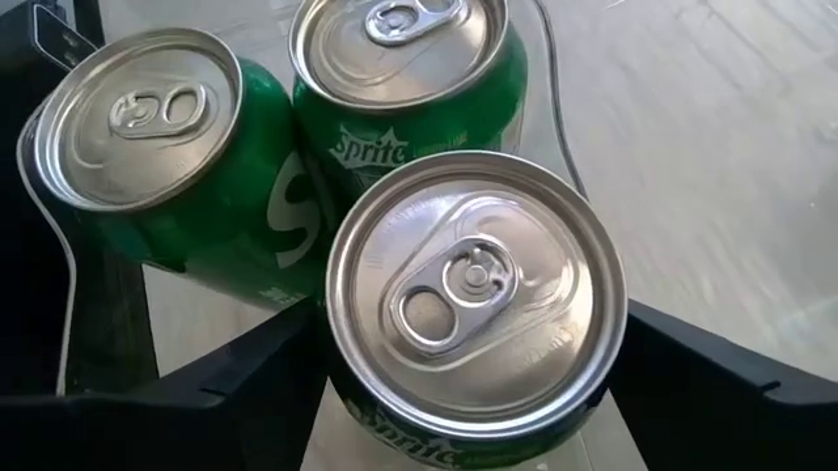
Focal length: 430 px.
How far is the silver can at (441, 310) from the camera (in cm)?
7.8
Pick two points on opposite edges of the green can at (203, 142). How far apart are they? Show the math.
Physical span ≈ 5.5 cm
Opposite edges: (157, 266), (235, 58)
Span in the image = √((235 − 157)² + (266 − 58)²) = 222 px
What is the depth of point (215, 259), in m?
0.111
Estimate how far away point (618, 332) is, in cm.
7.5
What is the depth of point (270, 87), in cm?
10.8
